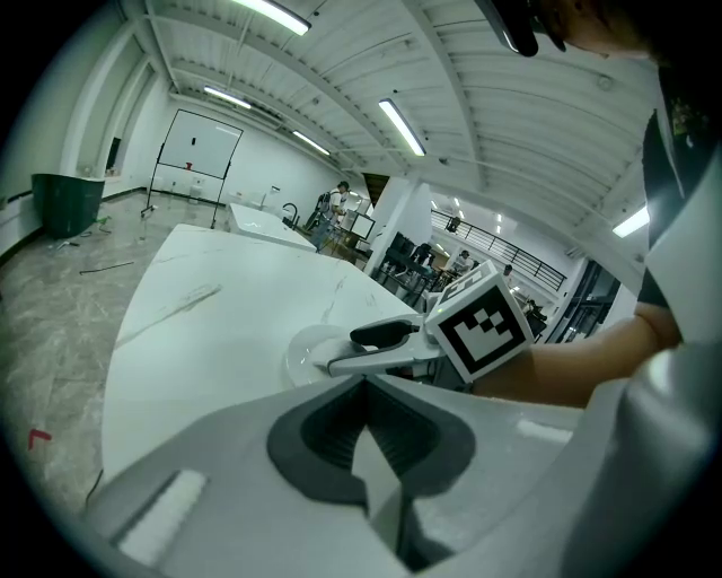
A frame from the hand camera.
how far apart the spot at 439,140 and the plate @ 299,352
[A] 1.7 m
[B] 5.1 m
[C] 2.4 m
[D] 3.5 m
D
how far apart the spot at 323,265 and the spot at 269,296
[A] 0.6 m
[B] 0.3 m
B
how far apart the spot at 485,294 and the spot at 375,236
[A] 9.6 m
[B] 4.5 m
B
how far apart the spot at 240,157 and the spot at 402,269
[A] 2.7 m
[B] 5.3 m
[C] 10.6 m
B
Tell me how far into the scene the spot at 375,236 sits, measured from the camera.
[A] 2.0 m
[B] 1.4 m
[C] 3.0 m
[D] 4.4 m
D
Work out which of the spot at 485,294 and the plate @ 299,352 is closer to the camera.
[A] the spot at 485,294
[B] the plate @ 299,352
A
Find which of the spot at 323,265 and the spot at 402,269 lies farther from the camera.
[A] the spot at 323,265
[B] the spot at 402,269
B
